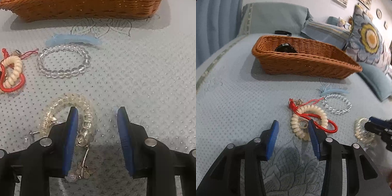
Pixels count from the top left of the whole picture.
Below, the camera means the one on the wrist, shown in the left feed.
Prompt: What's the camera depth reading for the blue hair clip at 73,39?
[A] 4.5 in
[B] 7.1 in
Response: B

Prompt: In terms of distance to the camera, which is greater: the spot at pixel 186,58 or the spot at pixel 97,146?
[A] the spot at pixel 97,146
[B] the spot at pixel 186,58
Response: B

Prompt: Depth reading at the charm at 82,172?
[A] 0.5 in
[B] 1.0 in
[C] 4.4 in
[D] 2.1 in
Response: C

Prompt: Please tell me the depth of the spot at pixel 123,141 as seen from the camera.
[A] 1.1 in
[B] 2.0 in
[C] 3.7 in
Response: C

Prompt: Estimate how far from the lens the spot at pixel 103,154 is.
[A] 13.5 in
[B] 4.7 in
[C] 7.9 in
[D] 22.9 in
Response: B

Prompt: Which is farther out, the spot at pixel 95,121 or the spot at pixel 112,72?
[A] the spot at pixel 112,72
[B] the spot at pixel 95,121
Response: A

